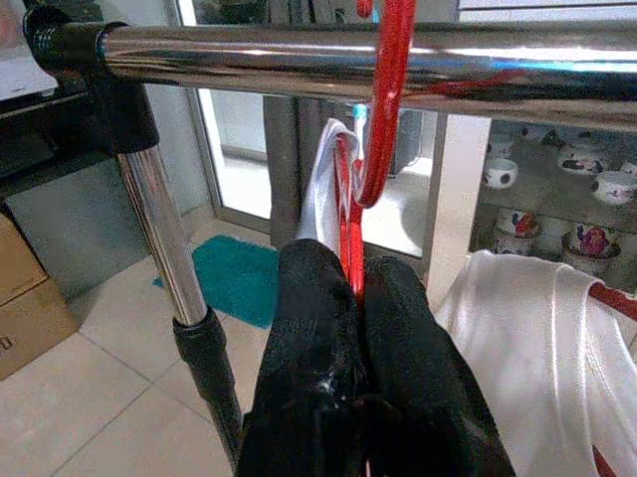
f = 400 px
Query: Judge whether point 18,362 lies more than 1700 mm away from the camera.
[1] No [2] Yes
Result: 1
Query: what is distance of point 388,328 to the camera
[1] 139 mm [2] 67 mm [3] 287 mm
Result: 2
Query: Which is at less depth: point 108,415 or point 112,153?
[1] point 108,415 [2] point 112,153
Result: 2
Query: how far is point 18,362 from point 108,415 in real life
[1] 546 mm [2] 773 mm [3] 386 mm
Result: 3
